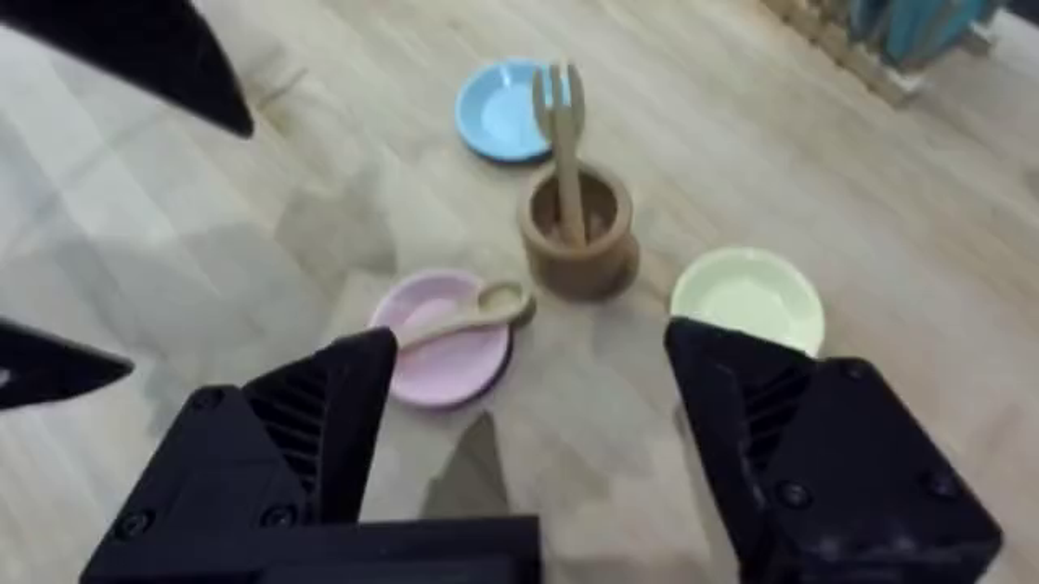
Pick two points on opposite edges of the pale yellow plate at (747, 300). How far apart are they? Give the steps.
Real size ~ 7.5 cm
Opposite edges: (683, 272), (824, 313)
Size in pixels = sqrt((824 - 683)**2 + (313 - 272)**2) = 147 px
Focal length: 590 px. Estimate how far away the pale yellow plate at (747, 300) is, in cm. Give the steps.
Depth = focal length * real size / size in pixels = 590 * 7.5 / 147 = 30.1 cm
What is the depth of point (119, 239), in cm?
38.2
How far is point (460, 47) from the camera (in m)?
0.418
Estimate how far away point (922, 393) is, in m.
0.305
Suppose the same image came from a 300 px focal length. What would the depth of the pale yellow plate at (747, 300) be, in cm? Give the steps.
Depth = focal length * real size / size in pixels = 300 * 7.5 / 147 = 15.3 cm
